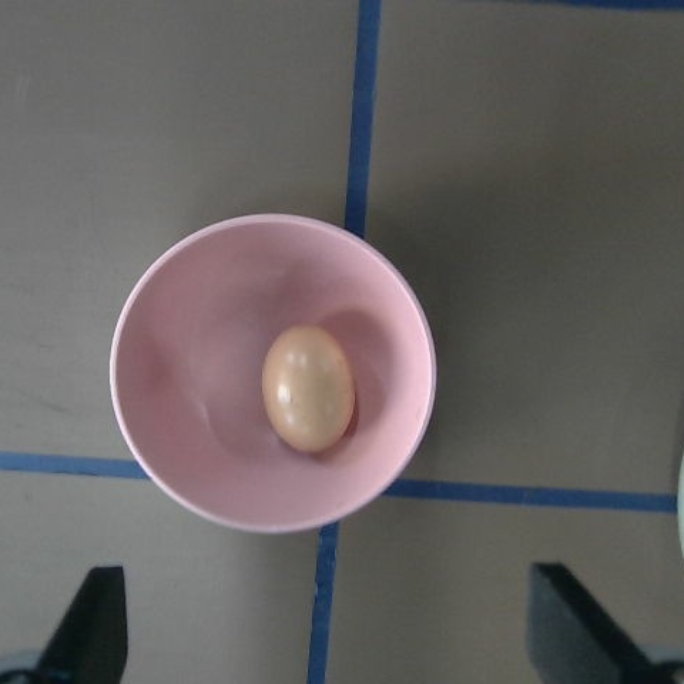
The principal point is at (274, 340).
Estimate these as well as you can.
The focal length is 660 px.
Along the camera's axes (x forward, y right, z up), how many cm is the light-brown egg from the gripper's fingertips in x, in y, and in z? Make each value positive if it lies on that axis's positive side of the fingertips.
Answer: 13.2, 0.3, 4.2
